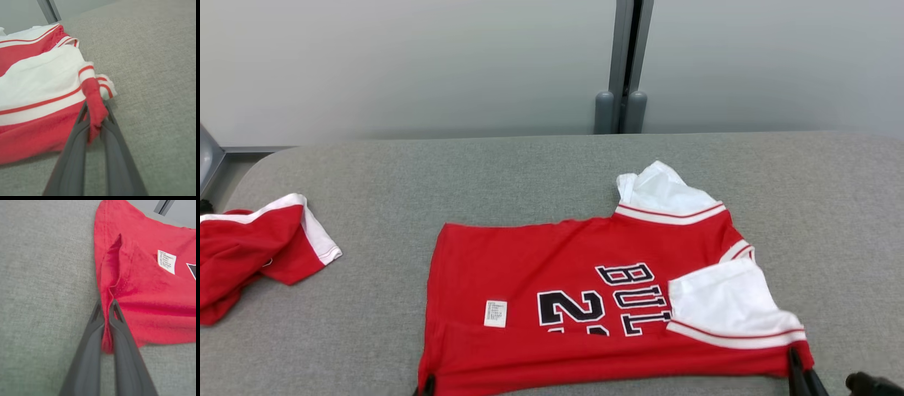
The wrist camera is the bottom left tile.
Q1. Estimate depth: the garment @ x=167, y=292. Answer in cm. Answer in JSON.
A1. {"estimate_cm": 13.5}

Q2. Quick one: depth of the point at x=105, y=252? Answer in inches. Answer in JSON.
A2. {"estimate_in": 5.7}

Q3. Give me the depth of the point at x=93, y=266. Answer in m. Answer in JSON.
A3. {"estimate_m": 0.137}

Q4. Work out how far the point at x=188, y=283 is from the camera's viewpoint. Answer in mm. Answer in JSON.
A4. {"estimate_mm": 156}

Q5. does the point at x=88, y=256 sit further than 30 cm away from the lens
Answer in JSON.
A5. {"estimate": false}

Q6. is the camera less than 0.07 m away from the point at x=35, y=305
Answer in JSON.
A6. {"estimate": false}

